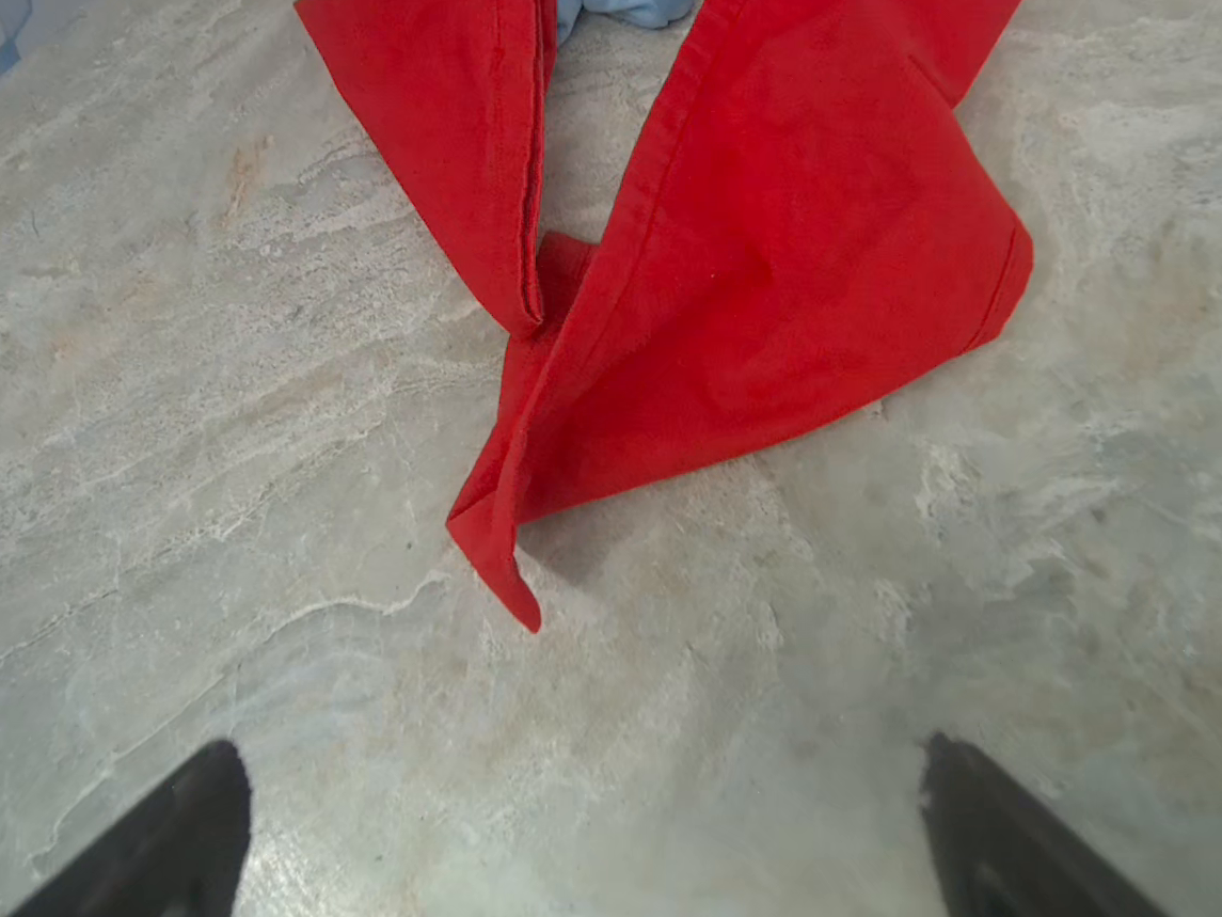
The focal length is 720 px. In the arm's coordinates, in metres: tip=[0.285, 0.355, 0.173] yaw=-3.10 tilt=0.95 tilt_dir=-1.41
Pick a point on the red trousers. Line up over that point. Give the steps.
Red trousers: pixel (809, 254)
Where the gripper would land: (660, 770)
Offset right in the image ≈ 0.066 m
Offset up in the image ≈ 0.161 m
Image right, in the arm's axes = (cos(yaw), sin(yaw)) = (cos(-3.10), sin(-3.10)) = (-0.999, -0.042)
Image up, in the arm's axes = (-sin(yaw), cos(yaw)) = (0.042, -0.999)
Move = offset right × image right + offset up × image up = 0.066 × (-0.999, -0.042) + 0.161 × (0.042, -0.999) = (-0.059, -0.164) m
Goal = tip + move = (0.285, 0.355) + (-0.059, -0.164) = (0.226, 0.191) m
Distance to move = √((-0.059)² + (-0.164)²) = 0.174 m
Already lined up (within 0.02 m)? 0.174 ≥ 0.02, so no
